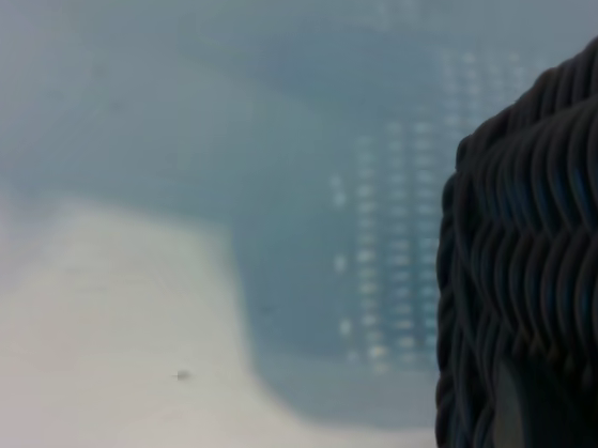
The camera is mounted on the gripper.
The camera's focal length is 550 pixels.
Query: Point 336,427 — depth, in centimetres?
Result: About 20.8 centimetres
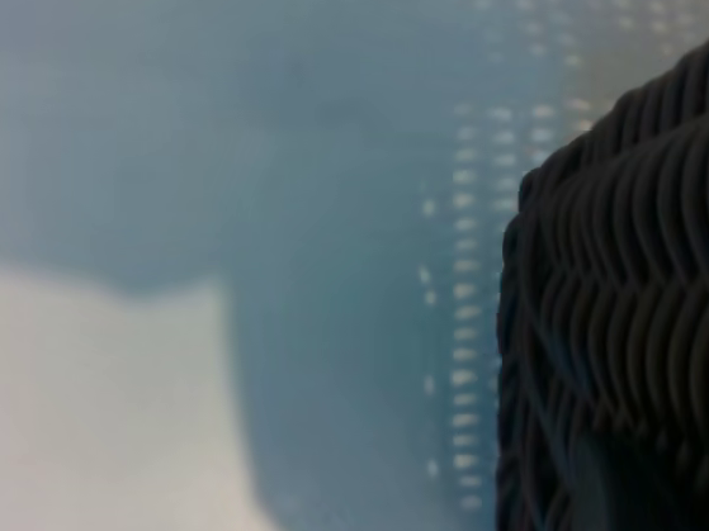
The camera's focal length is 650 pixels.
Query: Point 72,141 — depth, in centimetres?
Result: About 13.9 centimetres
